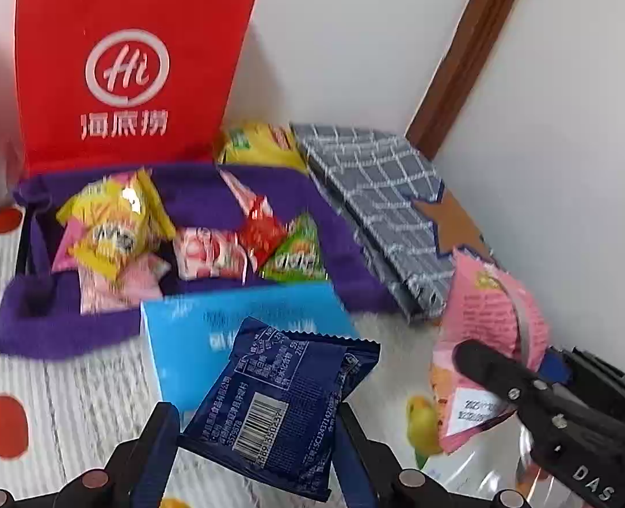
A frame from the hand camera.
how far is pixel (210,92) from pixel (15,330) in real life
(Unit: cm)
Around 29.9 cm.
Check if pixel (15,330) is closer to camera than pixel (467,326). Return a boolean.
False
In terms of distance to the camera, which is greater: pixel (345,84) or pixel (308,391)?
Pixel (345,84).
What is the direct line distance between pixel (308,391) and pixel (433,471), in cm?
Around 23.7 cm.
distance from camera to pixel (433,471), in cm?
Around 25.8 cm.
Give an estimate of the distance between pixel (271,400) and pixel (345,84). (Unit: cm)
Around 58.0 cm.
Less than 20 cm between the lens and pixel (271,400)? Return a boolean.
True
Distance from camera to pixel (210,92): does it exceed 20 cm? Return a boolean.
True
